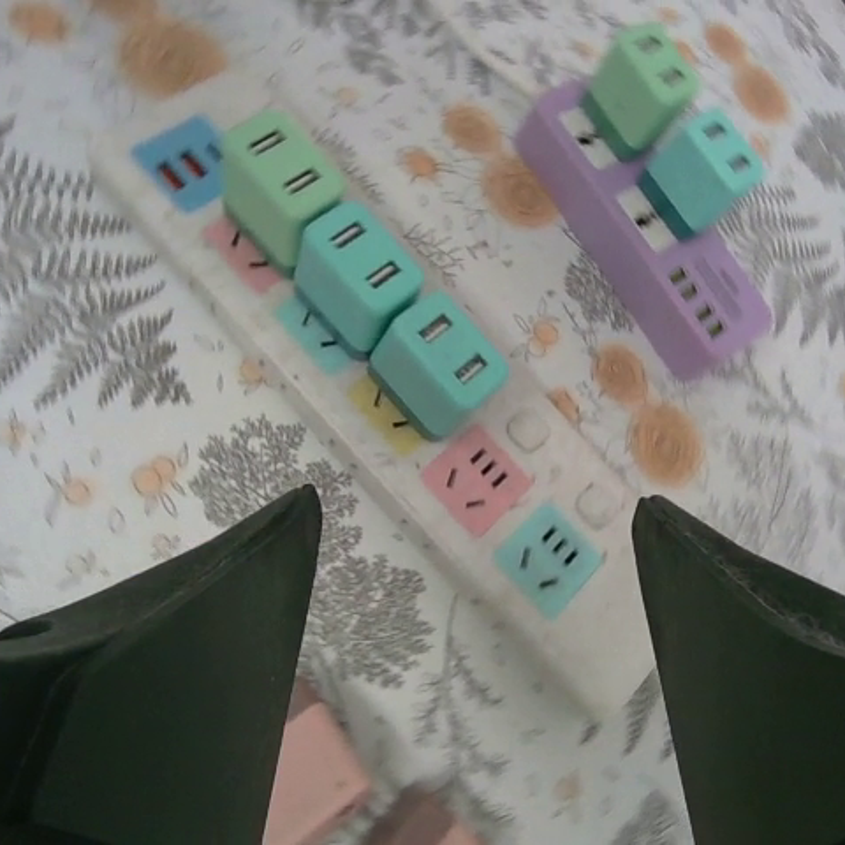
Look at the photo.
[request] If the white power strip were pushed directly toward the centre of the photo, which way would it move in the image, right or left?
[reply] left
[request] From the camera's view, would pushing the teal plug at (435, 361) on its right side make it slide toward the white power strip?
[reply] no
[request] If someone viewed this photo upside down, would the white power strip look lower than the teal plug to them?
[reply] no
